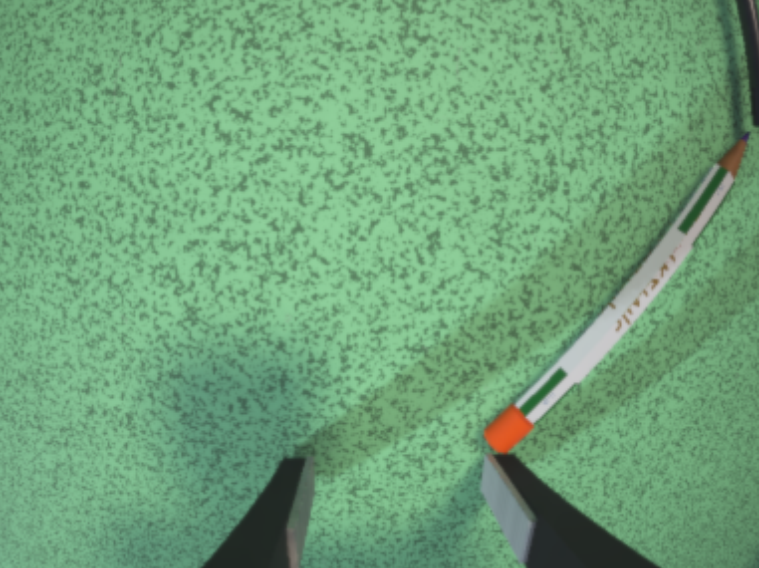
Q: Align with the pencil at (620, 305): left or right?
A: right
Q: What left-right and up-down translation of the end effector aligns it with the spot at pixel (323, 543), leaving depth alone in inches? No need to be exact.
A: 1 inch left / 1 inch down
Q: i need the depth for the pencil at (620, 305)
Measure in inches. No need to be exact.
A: 3 inches
